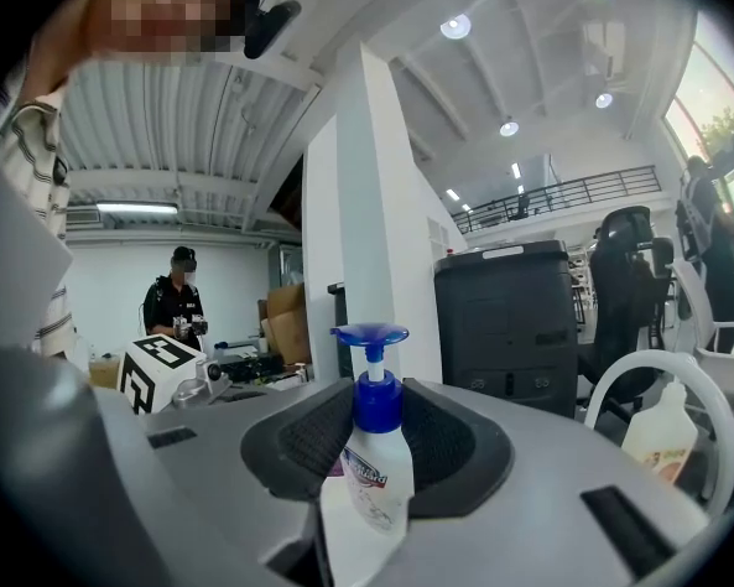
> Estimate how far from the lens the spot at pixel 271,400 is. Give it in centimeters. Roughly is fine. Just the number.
7
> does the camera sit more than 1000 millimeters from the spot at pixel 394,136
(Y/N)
N
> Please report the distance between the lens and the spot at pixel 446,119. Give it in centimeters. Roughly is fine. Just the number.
330
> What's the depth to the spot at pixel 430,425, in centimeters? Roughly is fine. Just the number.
8
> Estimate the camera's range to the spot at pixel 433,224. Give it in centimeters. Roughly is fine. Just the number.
249
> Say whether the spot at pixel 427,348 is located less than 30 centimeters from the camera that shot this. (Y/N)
N
